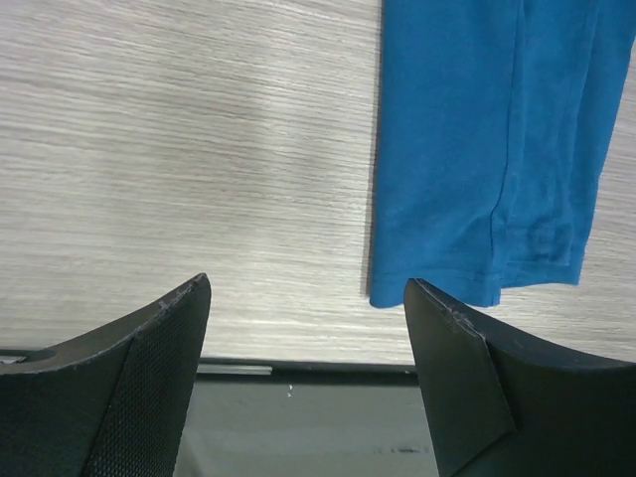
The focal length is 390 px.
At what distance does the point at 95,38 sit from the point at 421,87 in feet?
0.604

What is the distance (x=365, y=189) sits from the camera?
0.835ft

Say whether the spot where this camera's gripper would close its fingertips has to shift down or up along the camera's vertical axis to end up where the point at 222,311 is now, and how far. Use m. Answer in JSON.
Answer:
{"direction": "down", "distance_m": 0.029}

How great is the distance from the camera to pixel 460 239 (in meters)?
0.262

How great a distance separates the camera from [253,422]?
28.3cm

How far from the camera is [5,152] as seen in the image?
0.212m

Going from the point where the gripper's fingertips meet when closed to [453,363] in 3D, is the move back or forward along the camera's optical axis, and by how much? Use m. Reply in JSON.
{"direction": "back", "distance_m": 0.050}

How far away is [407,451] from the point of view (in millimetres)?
314

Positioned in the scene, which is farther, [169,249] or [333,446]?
[333,446]

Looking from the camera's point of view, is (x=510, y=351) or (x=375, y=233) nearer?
(x=510, y=351)

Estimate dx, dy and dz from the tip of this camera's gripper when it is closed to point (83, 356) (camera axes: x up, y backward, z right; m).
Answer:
(-0.005, 0.073, -0.043)

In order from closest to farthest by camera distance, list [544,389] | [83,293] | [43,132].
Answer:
[544,389], [43,132], [83,293]

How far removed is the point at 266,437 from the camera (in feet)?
0.942

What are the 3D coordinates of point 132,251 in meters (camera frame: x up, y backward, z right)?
(-0.007, -0.239, -0.114)

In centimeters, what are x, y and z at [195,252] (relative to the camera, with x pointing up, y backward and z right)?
(-0.8, -24.6, -7.8)

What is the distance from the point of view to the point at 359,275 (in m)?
0.270

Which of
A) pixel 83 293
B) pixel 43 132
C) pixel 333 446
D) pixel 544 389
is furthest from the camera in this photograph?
pixel 333 446

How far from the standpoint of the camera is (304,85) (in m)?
0.231

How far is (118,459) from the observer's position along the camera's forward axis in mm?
78

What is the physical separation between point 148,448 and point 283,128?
18.6 cm

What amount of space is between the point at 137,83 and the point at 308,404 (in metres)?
0.239

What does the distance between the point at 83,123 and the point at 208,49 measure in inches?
3.18

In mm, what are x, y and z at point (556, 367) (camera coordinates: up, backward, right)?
(-20, -63, 38)

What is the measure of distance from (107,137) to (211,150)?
0.187 ft

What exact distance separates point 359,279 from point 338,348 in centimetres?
5.4

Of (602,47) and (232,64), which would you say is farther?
(602,47)

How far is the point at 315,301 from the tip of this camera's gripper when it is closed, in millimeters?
122
